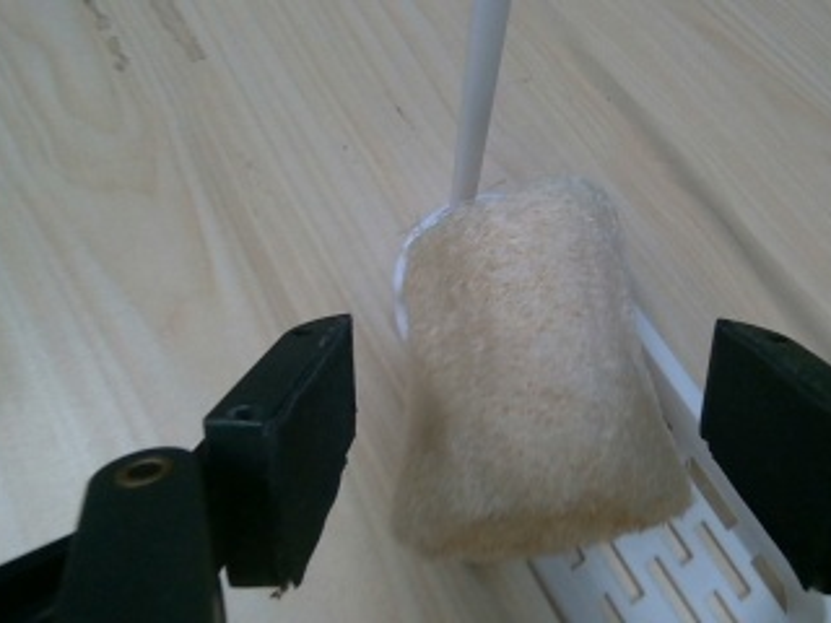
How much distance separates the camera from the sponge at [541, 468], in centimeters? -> 10.7
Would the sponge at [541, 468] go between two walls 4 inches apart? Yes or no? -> yes
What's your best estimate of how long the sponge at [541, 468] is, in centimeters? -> 7.5
